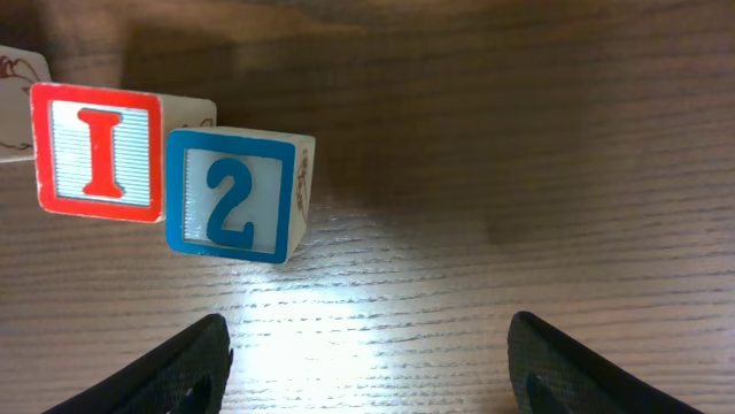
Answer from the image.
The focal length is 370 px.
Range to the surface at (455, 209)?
116 millimetres
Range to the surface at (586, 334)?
125 millimetres
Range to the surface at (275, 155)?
83 millimetres
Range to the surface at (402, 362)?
128 millimetres
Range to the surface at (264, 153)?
83 millimetres
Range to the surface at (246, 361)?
129 millimetres
